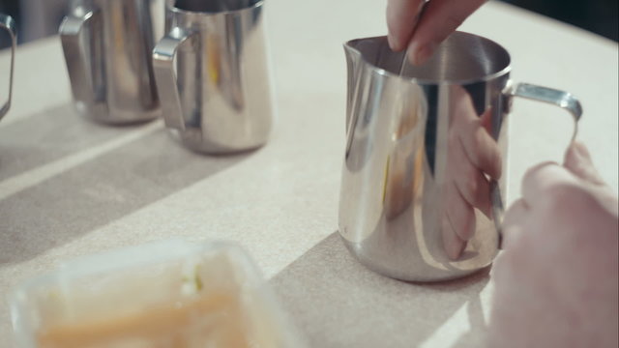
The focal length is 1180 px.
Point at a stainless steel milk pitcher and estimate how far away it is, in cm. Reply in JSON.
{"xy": [428, 156], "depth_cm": 56.8}
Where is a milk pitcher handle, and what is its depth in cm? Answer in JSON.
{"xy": [537, 97], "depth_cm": 57.0}
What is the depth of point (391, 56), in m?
0.633
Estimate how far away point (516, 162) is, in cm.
72.9
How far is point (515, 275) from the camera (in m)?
0.545
